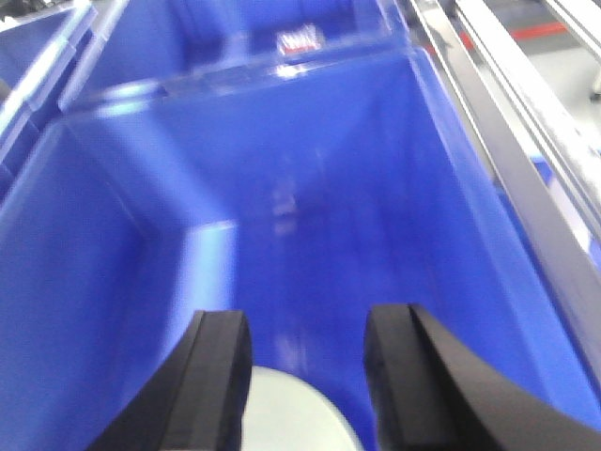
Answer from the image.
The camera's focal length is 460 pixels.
Which of these two is further from the camera: point (303, 295), point (579, 152)?
[a] point (579, 152)
[b] point (303, 295)
a
Camera-wise, point (587, 205) or point (273, 355), which is closer?
[a] point (273, 355)
[b] point (587, 205)
a
From where this photo was taken, how far away is point (113, 331)?
[a] 16.7 centimetres
[b] 27.4 centimetres
[c] 44.7 centimetres
c
Using depth, how far is point (587, 205) from point (414, 85)?
[a] 12.7 centimetres
[b] 18.1 centimetres
[c] 25.8 centimetres
c
How far does the camera sit from point (235, 403)?
[a] 6.5 centimetres
[b] 9.1 centimetres
b
